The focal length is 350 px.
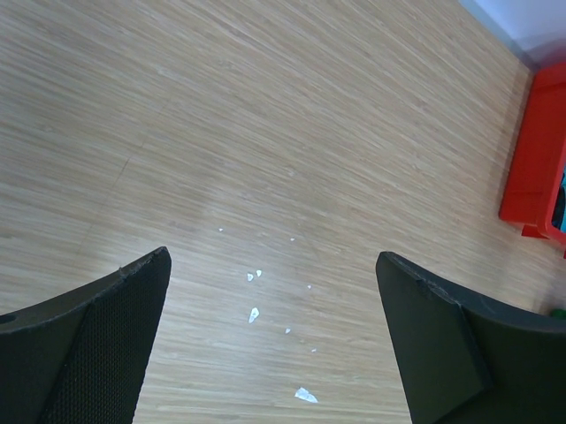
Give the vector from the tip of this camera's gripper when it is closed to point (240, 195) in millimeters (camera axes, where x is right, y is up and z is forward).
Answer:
(-41, 37, 201)

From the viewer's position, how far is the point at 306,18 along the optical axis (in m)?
0.373

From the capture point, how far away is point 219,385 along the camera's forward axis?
1.157ft

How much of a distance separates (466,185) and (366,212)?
7.51 inches

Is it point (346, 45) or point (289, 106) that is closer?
point (289, 106)

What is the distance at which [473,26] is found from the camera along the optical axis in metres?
0.495

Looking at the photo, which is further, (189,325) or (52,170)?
(189,325)

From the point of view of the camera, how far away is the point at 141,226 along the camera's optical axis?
0.311 metres

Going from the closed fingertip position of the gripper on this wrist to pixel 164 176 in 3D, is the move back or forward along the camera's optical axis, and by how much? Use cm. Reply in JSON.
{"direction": "forward", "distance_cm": 16.7}

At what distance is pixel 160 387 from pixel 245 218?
0.180m

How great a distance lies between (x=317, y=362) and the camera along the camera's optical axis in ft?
1.330

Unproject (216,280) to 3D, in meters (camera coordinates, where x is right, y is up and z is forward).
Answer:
(-0.067, -0.066, 0.344)

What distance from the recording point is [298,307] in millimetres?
390

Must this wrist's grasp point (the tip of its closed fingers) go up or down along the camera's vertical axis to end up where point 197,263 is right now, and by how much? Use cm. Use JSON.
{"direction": "down", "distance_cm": 3.0}

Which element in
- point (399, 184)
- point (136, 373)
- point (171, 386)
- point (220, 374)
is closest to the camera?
point (136, 373)

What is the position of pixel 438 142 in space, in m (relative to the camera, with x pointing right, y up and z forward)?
(0.212, 0.098, 0.475)

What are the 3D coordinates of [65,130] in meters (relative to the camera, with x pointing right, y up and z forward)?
(-0.177, 0.068, 0.280)

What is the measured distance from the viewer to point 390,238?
0.446 m

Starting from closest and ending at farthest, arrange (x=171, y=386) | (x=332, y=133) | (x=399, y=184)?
(x=171, y=386) < (x=332, y=133) < (x=399, y=184)

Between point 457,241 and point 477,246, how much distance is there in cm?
4.7

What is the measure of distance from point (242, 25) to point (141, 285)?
309 mm

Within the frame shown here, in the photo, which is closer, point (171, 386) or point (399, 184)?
point (171, 386)

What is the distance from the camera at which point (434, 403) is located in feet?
0.318

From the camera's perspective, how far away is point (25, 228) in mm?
272

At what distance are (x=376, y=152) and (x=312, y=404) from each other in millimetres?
311

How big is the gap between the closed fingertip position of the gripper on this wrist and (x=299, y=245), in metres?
0.238

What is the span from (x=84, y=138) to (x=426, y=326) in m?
0.294
